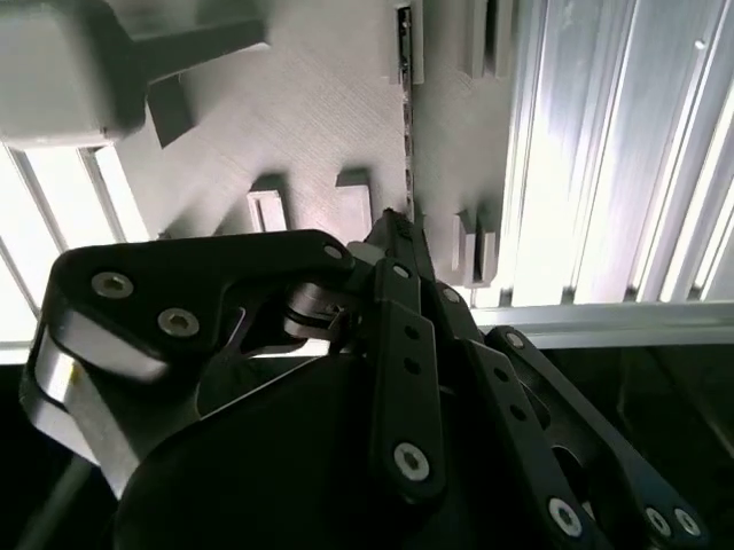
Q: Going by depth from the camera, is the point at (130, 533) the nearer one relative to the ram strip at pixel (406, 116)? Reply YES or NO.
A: YES
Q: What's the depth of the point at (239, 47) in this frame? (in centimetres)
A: Looks like 17.7 cm.
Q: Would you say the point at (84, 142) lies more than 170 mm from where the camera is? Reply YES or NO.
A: NO
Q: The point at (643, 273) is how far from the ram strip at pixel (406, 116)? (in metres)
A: approx 0.181 m
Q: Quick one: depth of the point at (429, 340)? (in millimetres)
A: Roughly 97 mm.
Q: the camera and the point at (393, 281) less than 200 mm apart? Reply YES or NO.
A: YES
